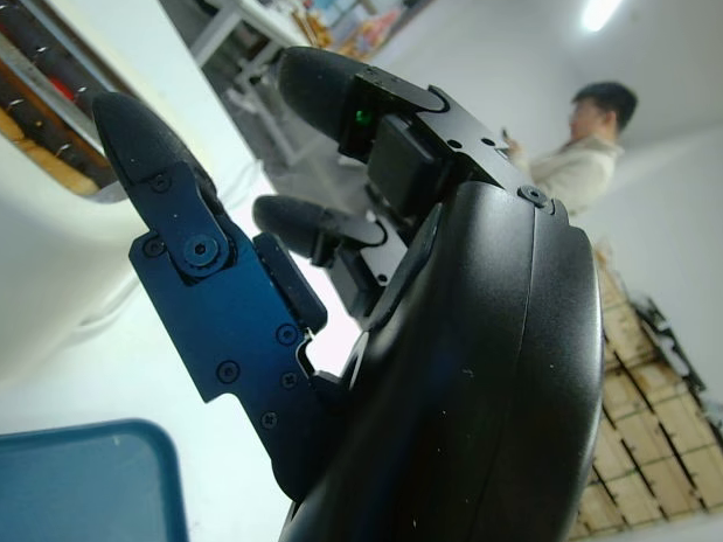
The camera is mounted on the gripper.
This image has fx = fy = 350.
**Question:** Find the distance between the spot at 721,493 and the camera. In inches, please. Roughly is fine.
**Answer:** 107 inches

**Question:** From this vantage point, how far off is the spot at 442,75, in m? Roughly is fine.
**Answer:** 3.82 metres

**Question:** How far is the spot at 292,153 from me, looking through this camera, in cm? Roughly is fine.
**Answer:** 274 centimetres

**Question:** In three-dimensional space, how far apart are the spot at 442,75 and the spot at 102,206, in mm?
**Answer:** 4352 millimetres

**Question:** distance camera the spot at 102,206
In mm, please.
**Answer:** 144 millimetres

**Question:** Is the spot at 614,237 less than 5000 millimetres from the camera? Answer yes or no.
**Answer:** yes

